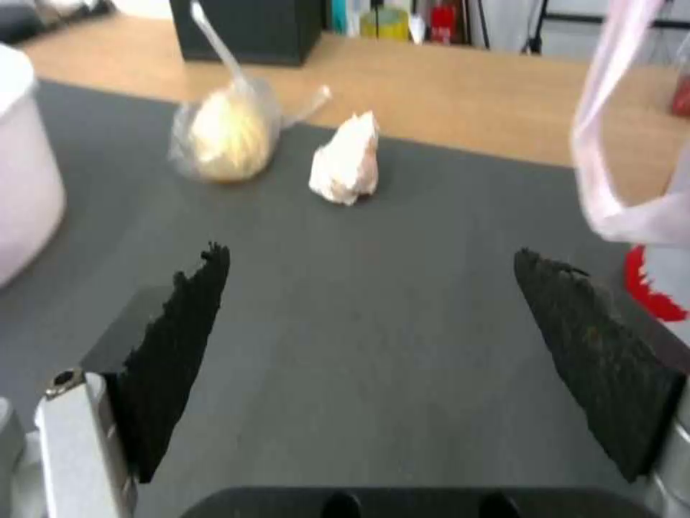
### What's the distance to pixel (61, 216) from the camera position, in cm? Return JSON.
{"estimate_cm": 33.0}

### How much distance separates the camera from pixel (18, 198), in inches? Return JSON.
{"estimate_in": 11.0}

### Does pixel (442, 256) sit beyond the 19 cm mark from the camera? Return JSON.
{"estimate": true}

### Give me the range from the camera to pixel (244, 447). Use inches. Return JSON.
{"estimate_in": 8.1}

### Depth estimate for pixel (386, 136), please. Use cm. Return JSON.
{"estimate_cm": 40.5}

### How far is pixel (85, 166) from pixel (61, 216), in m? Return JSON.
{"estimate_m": 0.071}

